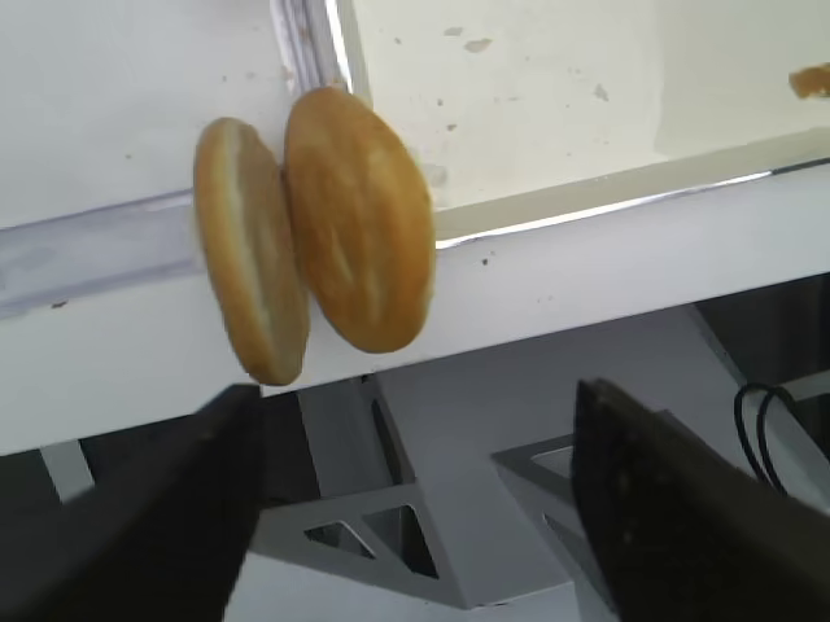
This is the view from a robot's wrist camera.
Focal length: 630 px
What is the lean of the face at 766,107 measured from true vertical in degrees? 89 deg
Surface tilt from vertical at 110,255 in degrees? 90 deg
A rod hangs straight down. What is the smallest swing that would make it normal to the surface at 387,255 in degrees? 53 deg
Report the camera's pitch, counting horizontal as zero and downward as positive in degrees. 69 deg
